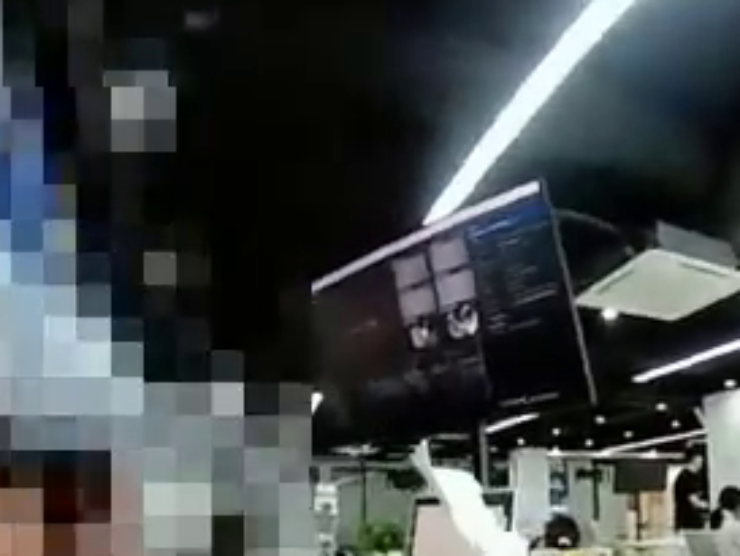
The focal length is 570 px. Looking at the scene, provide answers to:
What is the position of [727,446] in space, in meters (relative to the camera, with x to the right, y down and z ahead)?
(3.285, 1.420, 4.335)

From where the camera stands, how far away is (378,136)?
9.206 feet

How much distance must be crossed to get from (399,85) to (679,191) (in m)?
1.72

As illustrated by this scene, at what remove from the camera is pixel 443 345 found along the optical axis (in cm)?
96.1

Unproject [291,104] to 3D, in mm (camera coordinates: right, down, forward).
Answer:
(-388, -832, 2611)

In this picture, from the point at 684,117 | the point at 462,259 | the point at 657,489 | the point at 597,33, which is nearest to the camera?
the point at 462,259

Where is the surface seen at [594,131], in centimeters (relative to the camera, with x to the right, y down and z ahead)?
(107.2, -78.4, 265.5)

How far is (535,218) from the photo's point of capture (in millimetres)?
846

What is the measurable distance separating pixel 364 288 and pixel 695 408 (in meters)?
4.90

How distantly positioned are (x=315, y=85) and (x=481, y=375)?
1968mm

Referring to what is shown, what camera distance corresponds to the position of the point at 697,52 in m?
2.08

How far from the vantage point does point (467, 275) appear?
0.93m

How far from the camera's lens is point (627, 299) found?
11.965ft

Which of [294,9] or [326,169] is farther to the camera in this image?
[326,169]

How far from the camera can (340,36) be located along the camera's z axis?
7.383ft

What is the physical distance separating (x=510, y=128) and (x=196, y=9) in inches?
54.31

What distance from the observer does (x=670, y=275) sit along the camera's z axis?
10.542ft

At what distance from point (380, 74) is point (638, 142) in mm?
1329

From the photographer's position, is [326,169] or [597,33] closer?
[597,33]

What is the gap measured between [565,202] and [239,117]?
186.3 centimetres

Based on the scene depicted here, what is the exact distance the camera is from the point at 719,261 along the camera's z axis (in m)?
3.10

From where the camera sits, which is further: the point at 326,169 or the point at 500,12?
the point at 326,169

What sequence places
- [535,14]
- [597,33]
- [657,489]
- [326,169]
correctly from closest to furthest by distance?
[597,33] → [535,14] → [326,169] → [657,489]
